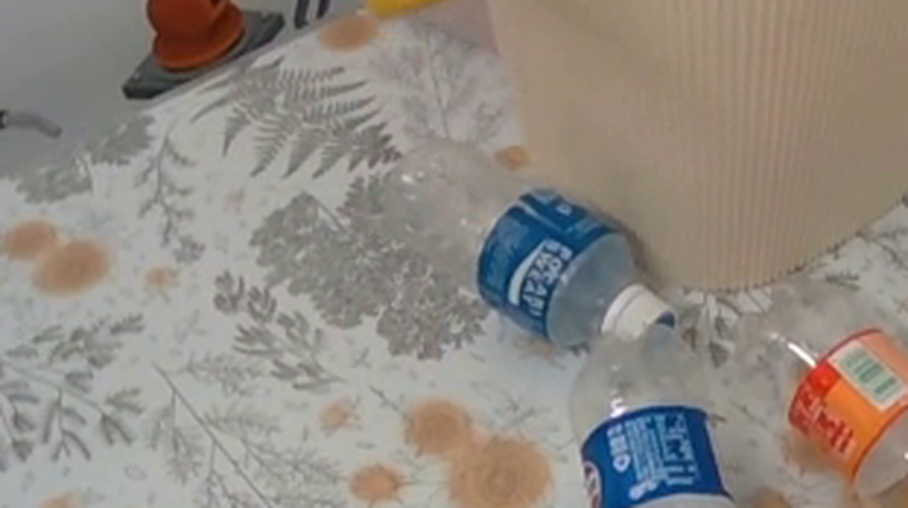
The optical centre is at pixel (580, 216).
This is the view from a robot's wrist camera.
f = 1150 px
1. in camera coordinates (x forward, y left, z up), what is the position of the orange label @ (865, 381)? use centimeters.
(46.8, -11.6, -6.7)
